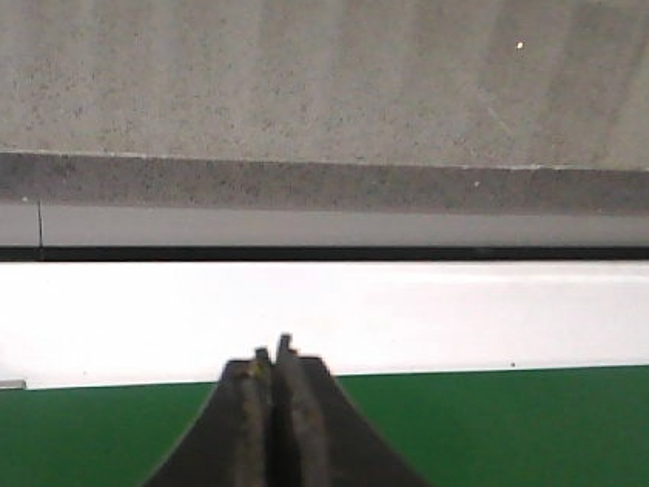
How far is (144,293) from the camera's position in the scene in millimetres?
538

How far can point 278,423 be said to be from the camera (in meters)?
0.115

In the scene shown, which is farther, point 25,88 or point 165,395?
point 25,88

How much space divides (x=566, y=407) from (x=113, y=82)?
0.406m

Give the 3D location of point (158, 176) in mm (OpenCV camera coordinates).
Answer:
(-117, -47, 525)

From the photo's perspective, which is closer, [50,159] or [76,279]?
[50,159]

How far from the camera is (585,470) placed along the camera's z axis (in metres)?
0.388

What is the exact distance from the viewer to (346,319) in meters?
0.549

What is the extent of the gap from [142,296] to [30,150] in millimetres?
128

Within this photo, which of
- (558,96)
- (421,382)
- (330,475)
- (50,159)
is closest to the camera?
(330,475)

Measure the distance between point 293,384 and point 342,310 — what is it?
451 mm

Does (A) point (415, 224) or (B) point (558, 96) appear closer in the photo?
(A) point (415, 224)

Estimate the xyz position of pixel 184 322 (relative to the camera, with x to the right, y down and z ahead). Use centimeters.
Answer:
(-9.8, 5.5, 52.1)

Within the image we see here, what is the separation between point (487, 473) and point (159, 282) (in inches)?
10.95

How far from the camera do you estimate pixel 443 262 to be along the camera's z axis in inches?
24.52

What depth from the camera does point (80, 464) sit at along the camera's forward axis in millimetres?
340

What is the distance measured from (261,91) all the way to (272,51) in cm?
8.6

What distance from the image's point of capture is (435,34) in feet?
2.570

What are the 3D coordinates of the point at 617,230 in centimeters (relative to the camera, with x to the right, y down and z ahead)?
(24.2, -1.1, 65.0)

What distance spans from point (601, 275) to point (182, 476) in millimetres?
608

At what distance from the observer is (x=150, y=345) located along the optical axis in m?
0.497

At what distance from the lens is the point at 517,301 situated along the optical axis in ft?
1.955

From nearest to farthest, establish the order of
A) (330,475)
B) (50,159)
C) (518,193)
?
(330,475)
(50,159)
(518,193)
